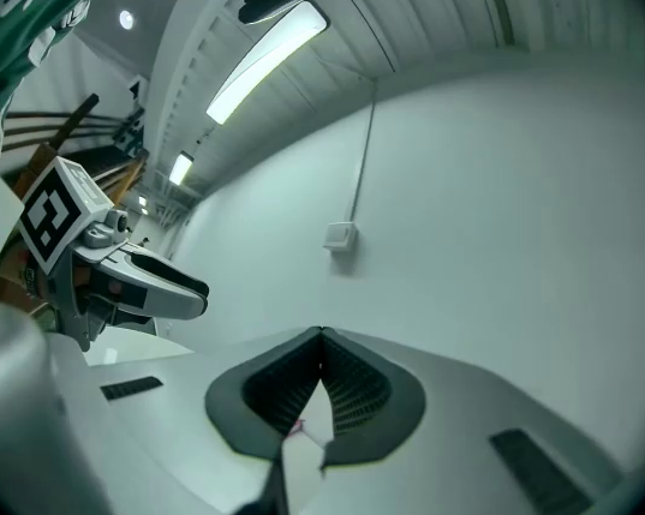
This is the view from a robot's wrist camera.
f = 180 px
What's the camera depth reading for pixel (414,191) in inches?
Approximately 18.3 in

Is pixel (348,264) further away from the camera than pixel (218,196)?
No

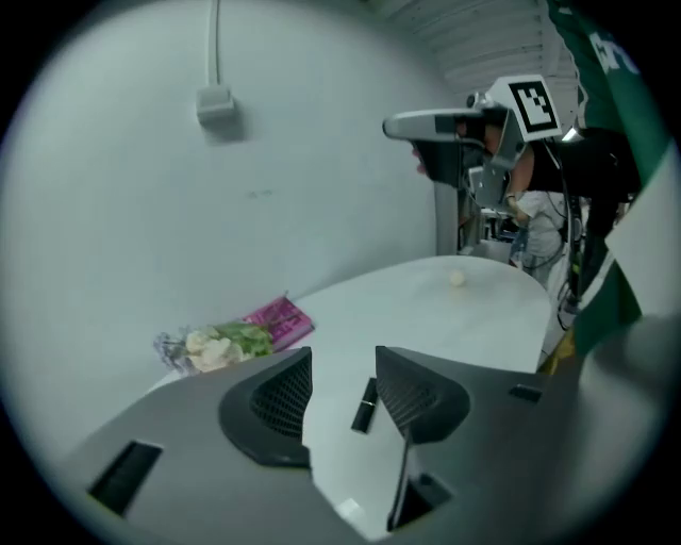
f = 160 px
What's the camera depth reading for pixel (285,320) in inches?
Approximately 13.2 in

Is pixel (459,253) further away from the camera than pixel (255,256)?
Yes

